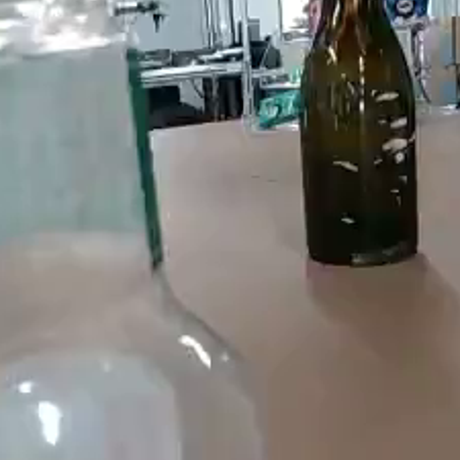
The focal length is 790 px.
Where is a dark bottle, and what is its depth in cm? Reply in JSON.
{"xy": [356, 121], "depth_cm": 57.4}
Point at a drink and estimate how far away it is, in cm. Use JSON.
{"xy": [48, 434], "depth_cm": 10.4}
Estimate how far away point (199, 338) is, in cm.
12.2
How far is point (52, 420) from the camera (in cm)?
10.5
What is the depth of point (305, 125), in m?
0.61
